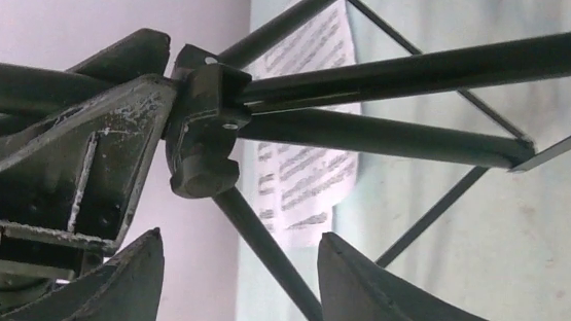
**Question:** Question for the scene: gripper goes 0.3 m ahead in its facing direction — is the tripod leg at 272,32 still beyond it?
**Answer:** Nope

**Question:** How much left-right adjustment before the fingers are lined up with the tripod leg at 272,32, in metres? Digits only. Count right as positive.
**Answer:** 0.018

